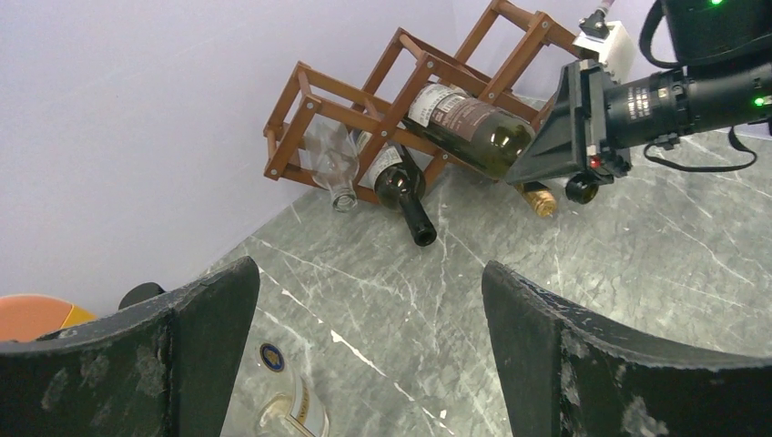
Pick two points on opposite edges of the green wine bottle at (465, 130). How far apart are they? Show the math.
Physical size ≈ 7.0 cm
Edges: (452, 154), (483, 101)
Size in pixels = √((483 − 452)² + (154 − 101)²) = 61 px
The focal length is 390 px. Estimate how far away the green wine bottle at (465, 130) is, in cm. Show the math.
Distance = focal length × physical size ÷ size in pixels = 390 × 7.0 ÷ 61 = 44.8 cm
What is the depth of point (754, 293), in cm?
40.9
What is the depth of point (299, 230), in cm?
66.6
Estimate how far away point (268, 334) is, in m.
0.525
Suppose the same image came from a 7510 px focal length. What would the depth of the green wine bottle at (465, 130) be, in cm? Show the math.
Distance = focal length × physical size ÷ size in pixels = 7510 × 7.0 ÷ 61 = 861.8 cm
